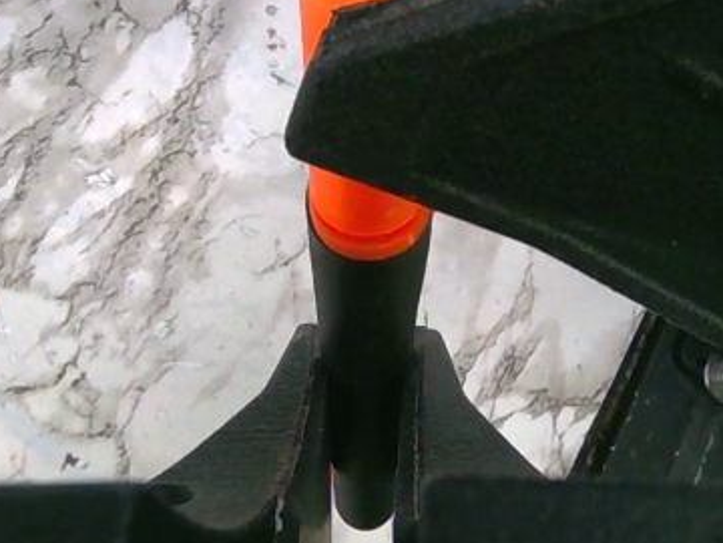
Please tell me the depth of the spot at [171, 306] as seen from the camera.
13.5 in

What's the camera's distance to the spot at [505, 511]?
1.3 in

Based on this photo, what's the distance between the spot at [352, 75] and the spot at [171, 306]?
11.2 in

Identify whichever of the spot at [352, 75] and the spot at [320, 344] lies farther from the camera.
the spot at [320, 344]

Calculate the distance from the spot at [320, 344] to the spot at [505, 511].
3.5 in

